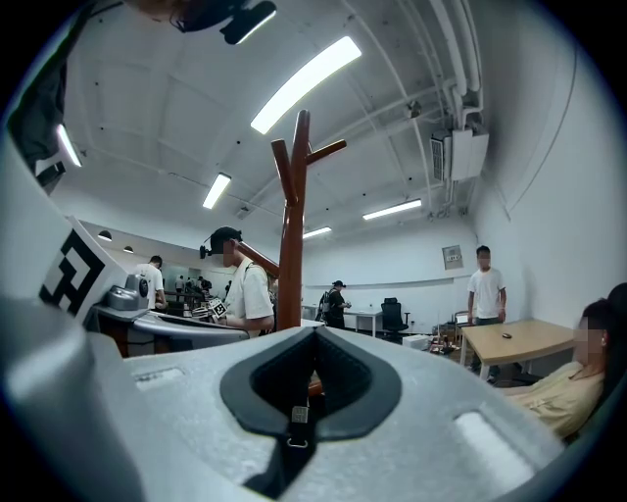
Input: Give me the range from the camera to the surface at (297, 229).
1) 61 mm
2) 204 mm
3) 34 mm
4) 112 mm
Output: 2
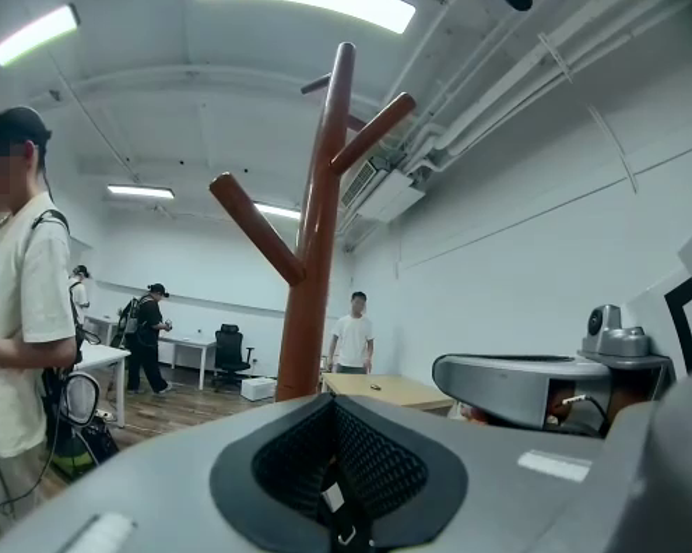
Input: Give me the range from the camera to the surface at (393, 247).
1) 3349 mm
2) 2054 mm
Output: 1
